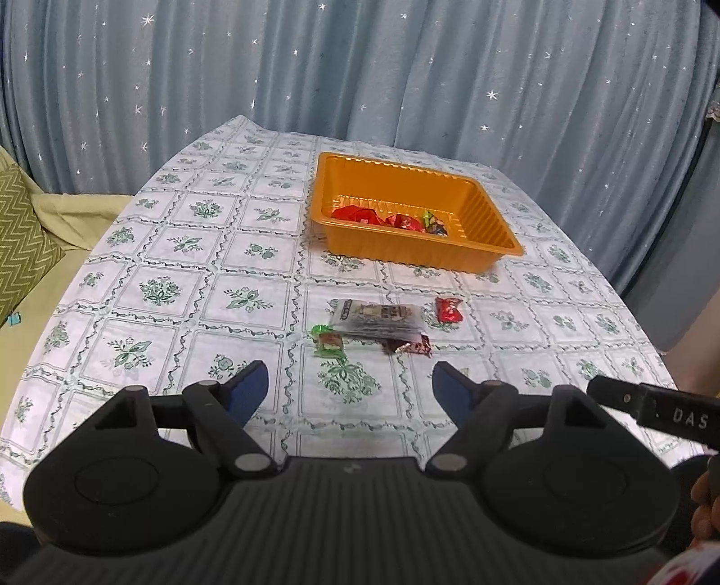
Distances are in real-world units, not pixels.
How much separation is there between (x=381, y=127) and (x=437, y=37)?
0.976 feet

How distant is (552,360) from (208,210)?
1.635 feet

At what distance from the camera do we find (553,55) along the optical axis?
0.718 metres

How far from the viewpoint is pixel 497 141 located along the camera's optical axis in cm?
85.6

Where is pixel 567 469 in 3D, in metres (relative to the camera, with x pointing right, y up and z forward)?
(0.043, -0.037, 0.049)

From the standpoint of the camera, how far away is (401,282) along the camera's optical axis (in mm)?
403

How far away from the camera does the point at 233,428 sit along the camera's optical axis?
0.072 metres

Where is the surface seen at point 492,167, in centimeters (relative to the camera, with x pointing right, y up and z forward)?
(42.2, 35.0, 90.2)

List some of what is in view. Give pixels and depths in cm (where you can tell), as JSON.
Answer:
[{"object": "lone red candy", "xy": [449, 309], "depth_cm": 35.7}, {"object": "clear flat packet", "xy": [376, 316]}, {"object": "dark red bar", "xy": [412, 347], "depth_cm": 31.3}, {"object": "orange tray", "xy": [495, 225], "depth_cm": 45.1}]

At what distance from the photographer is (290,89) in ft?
2.538

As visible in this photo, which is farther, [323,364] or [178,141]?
[178,141]

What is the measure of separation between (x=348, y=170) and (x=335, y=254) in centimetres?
17.3

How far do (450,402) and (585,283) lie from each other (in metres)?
0.528

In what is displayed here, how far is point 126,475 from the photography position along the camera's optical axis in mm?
47

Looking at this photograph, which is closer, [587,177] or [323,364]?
[323,364]

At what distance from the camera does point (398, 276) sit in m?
0.410

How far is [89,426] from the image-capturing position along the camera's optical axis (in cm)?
6.2

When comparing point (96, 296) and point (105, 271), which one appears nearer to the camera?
point (96, 296)
